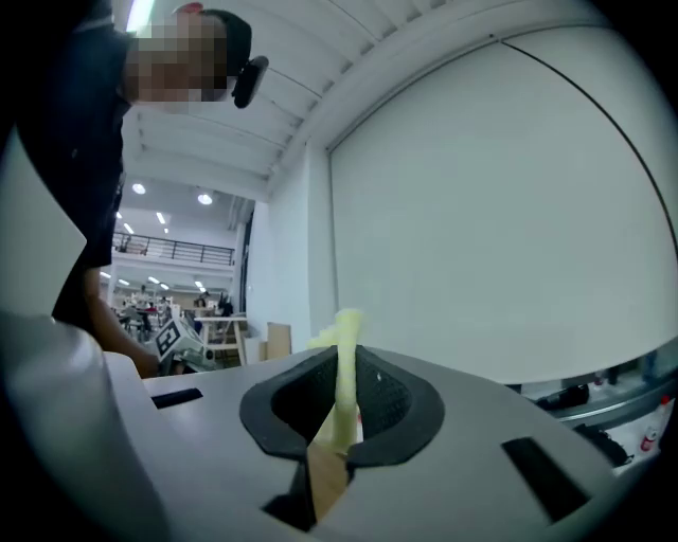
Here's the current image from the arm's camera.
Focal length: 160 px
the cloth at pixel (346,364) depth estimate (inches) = 3.8
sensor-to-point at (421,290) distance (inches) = 25.5
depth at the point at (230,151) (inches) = 55.6
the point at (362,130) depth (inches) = 41.2
